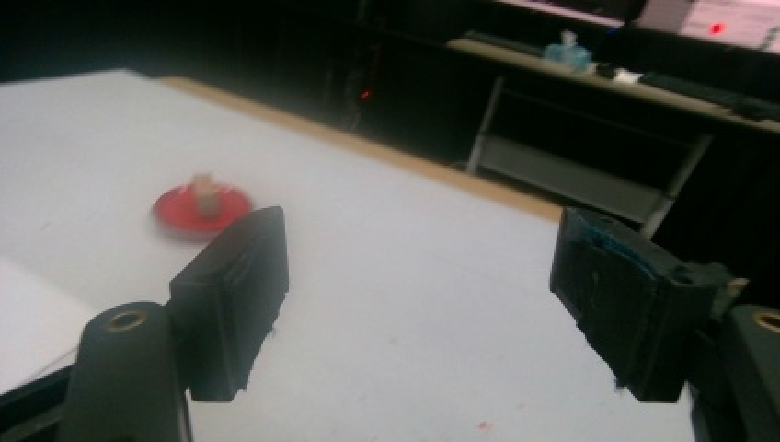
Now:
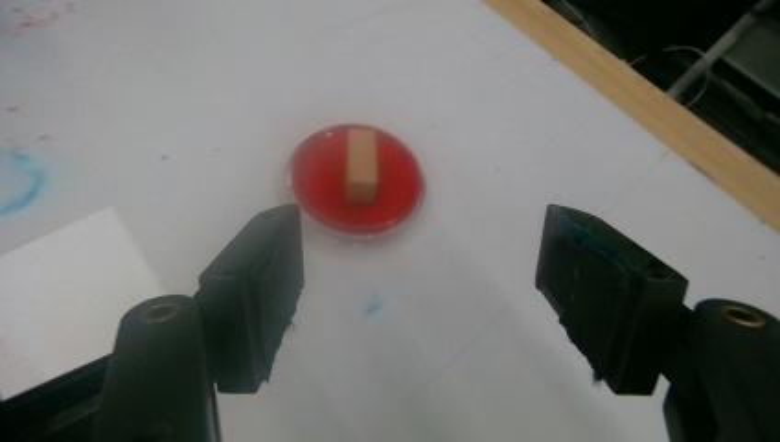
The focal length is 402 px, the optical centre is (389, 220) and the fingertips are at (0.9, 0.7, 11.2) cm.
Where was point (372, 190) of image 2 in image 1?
[215, 203]
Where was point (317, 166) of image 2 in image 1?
[179, 206]
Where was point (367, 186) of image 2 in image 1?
[210, 201]
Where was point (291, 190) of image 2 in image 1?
[161, 228]
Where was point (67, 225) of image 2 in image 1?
out of view
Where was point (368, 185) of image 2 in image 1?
[211, 199]
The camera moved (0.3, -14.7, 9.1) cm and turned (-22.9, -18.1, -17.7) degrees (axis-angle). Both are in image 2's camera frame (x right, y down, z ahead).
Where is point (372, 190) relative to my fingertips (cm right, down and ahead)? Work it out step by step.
In image 1: (215, 203)
Lens distortion: small
With the camera's turn undone = (215, 203) rotated by (22.9, 18.1, 17.7) degrees = (379, 3)
Disparity in y = 3 - 190 = -187 px
Pixels from centre = 3 - 220 = -217 px
Depth = (focal length * move down - pixels from centre * move ahead) / disparity = (402 * (-14.7) - (-217) * 9.1) / (-187) = (-5909.4 - (-1974.7)) / (-187) = -3934.7 / (-187) = 21.0 cm
Right of the camera = (x - centre x) * depth / focal length = (372 - 389) * 21.0 / 402 = -0.9 cm
Down from the camera = (y - centre y) * depth / focal length = (190 - 220) * 21.0 / 402 = -1.6 cm
From the fingertips = (right, down, depth) - fingertips = (-0.9, -1.6, 21.0) - (0.9, 0.7, 11.2) = (-1.8, -2.3, 9.8) cm
Between the fingers? no
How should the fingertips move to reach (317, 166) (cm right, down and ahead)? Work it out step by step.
In image 1: (179, 206)
Lens distortion: small
With the camera's turn undone = (179, 206) rotated by (22.9, 18.1, 17.7) degrees = (345, -2)
Disparity in y = -2 - 166 = -168 px
Pixels from centre = -2 - 220 = -222 px
Depth = (focal length * move down - pixels from centre * move ahead) / disparity = (402 * (-14.7) - (-222) * 9.1) / (-168) = (-5909.4 - (-2020.2)) / (-168) = -3889.2 / (-168) = 23.1 cm
Right of the camera = (x - centre x) * depth / focal length = (317 - 389) * 23.1 / 402 = -4.1 cm
Down from the camera = (y - centre y) * depth / focal length = (166 - 220) * 23.1 / 402 = -3.1 cm
From the fingertips = (right, down, depth) - fingertips = (-4.1, -3.1, 23.1) - (0.9, 0.7, 11.2) = (-5.0, -3.8, 11.9) cm
Between the fingers? no
